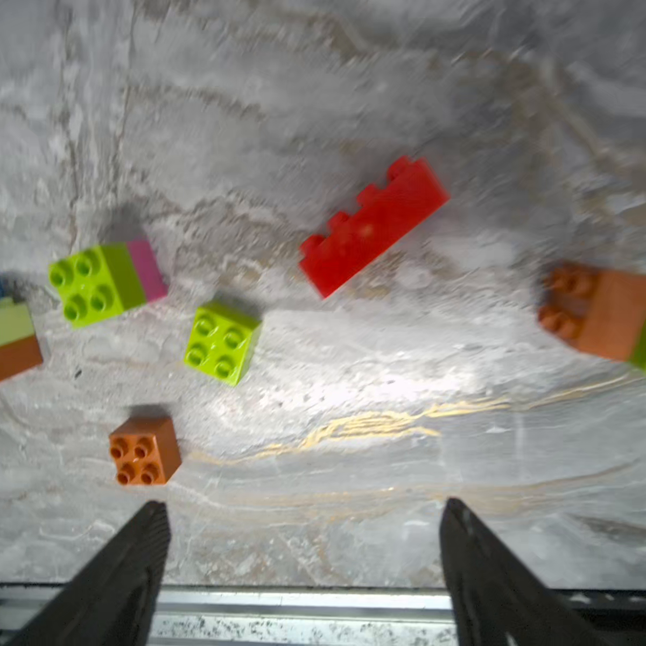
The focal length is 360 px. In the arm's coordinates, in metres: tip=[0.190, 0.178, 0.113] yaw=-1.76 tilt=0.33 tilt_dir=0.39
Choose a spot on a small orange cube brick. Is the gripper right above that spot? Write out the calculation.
Small orange cube brick: pixel (145, 450)
Where the gripper would land: (345, 375)
Offset right in the picture ~ -0.114 m
Offset up in the picture ~ -0.045 m
Picture right, in the arm's axes = (cos(yaw), sin(yaw)) = (cos(-1.76), sin(-1.76)) = (-0.188, -0.982)
Picture up, in the arm's axes = (-sin(yaw), cos(yaw)) = (0.982, -0.188)
Move = offset right * picture right + offset up * picture up = -0.114 * (-0.188, -0.982) + (-0.045) * (0.982, -0.188) = (-0.023, 0.120) m
New position = tip + move = (0.190, 0.178) + (-0.023, 0.120) = (0.167, 0.298) m
Distance to move = sqrt((-0.023)**2 + 0.120**2) = 0.122 m
Lined up (within 0.02 m)? 0.122 >= 0.02, so no
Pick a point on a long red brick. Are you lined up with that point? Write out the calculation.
Long red brick: pixel (373, 226)
Where the gripper would land: (345, 375)
Offset right in the picture ~ 0.014 m
Offset up in the picture ~ 0.073 m
Picture right, in the arm's axes = (cos(yaw), sin(yaw)) = (cos(-1.76), sin(-1.76)) = (-0.188, -0.982)
Picture up, in the arm's axes = (-sin(yaw), cos(yaw)) = (0.982, -0.188)
Move = offset right * picture right + offset up * picture up = 0.014 * (-0.188, -0.982) + 0.073 * (0.982, -0.188) = (0.069, -0.027) m
New position = tip + move = (0.190, 0.178) + (0.069, -0.027) = (0.259, 0.151) m
Distance to move = sqrt(0.069**2 + (-0.027)**2) = 0.074 m
Lined up (within 0.02 m)? 0.074 >= 0.02, so no
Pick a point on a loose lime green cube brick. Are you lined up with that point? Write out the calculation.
Loose lime green cube brick: pixel (221, 342)
Where the gripper would land: (345, 375)
Offset right in the picture ~ -0.063 m
Offset up in the picture ~ 0.019 m
Picture right, in the arm's axes = (cos(yaw), sin(yaw)) = (cos(-1.76), sin(-1.76)) = (-0.188, -0.982)
Picture up, in the arm's axes = (-sin(yaw), cos(yaw)) = (0.982, -0.188)
Move = offset right * picture right + offset up * picture up = -0.063 * (-0.188, -0.982) + 0.019 * (0.982, -0.188) = (0.031, 0.058) m
New position = tip + move = (0.190, 0.178) + (0.031, 0.058) = (0.221, 0.236) m
Distance to move = sqrt(0.031**2 + 0.058**2) = 0.066 m
Lined up (within 0.02 m)? 0.066 >= 0.02, so no
